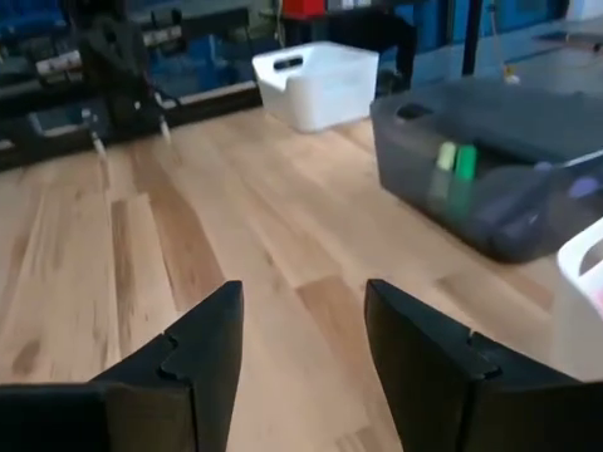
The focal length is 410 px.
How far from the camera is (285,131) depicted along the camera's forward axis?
604 mm

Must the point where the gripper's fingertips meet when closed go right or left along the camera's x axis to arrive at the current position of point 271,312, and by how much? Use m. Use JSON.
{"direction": "left", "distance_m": 0.024}

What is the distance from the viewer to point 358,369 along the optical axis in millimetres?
247

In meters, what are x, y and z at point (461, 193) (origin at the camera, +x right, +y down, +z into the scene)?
(0.122, -0.025, 0.324)

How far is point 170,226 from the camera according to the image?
410 mm

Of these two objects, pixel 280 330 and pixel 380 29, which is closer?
pixel 280 330

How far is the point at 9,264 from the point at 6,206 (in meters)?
0.159

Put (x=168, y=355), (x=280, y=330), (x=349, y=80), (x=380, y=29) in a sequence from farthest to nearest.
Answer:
(x=380, y=29) → (x=349, y=80) → (x=280, y=330) → (x=168, y=355)

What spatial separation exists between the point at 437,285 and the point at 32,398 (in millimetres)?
296

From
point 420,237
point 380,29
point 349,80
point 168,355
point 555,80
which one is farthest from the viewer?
point 555,80

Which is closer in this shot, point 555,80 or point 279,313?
point 279,313

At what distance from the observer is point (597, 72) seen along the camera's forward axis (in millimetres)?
3248

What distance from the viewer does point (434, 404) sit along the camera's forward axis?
72 mm

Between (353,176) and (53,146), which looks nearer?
(353,176)

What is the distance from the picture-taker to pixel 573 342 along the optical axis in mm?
200

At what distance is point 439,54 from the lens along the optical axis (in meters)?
4.101

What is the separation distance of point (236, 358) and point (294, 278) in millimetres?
232

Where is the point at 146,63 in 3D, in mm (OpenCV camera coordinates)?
(-184, -193, 469)

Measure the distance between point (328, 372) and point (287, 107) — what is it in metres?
0.434

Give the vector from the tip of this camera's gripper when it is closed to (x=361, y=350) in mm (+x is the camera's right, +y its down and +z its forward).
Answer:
(35, 60, 149)

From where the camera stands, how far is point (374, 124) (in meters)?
0.404

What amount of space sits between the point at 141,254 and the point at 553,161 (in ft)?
1.301

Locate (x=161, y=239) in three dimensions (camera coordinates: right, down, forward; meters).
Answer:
(-0.137, 0.013, 0.390)

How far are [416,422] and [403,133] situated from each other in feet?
1.282

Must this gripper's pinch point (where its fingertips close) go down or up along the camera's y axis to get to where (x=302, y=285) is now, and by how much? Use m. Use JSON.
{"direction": "down", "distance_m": 0.027}

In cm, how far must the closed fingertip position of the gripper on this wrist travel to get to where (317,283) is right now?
20.9

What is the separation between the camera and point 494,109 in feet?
1.439
